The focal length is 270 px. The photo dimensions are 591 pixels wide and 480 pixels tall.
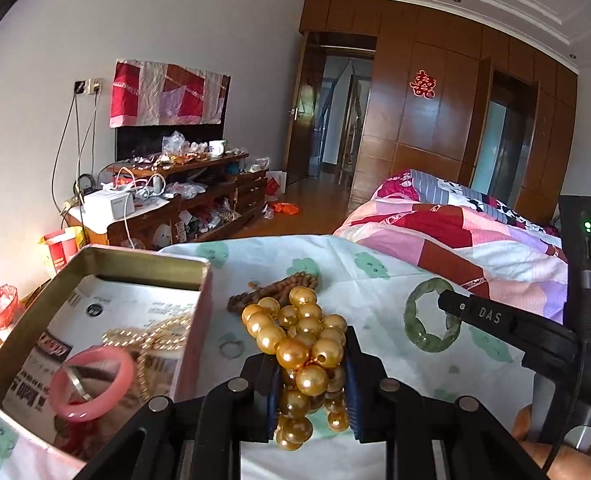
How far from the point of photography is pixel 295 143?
3.124 m

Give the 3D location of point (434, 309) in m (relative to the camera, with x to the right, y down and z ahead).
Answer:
(0.163, 0.079, 0.275)

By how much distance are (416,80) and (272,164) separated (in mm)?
1857

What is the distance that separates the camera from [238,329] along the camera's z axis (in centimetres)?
22.5

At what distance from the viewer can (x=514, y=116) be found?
2.262 metres

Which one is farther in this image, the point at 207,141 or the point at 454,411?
the point at 207,141

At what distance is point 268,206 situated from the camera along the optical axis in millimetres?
2199

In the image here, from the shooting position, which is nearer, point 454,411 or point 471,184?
point 454,411

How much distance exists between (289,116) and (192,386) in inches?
123.45

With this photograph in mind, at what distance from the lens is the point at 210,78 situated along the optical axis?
4.668 feet

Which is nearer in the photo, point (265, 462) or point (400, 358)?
point (265, 462)

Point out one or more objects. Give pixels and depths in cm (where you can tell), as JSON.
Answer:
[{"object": "gold chain", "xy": [149, 335]}, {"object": "pink bangle", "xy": [91, 382]}, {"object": "open tin box", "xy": [93, 266], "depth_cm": 22.0}, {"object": "cluttered wooden TV cabinet", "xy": [188, 193], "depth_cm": 125.2}]

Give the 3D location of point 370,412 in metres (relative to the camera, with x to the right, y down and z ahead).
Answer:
(0.021, 0.050, 0.063)

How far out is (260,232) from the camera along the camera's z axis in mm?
1852

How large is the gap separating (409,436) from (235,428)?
0.154 feet

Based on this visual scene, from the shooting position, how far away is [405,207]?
859 mm

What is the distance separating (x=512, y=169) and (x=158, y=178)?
3.548 metres

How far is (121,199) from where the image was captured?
2.762 feet
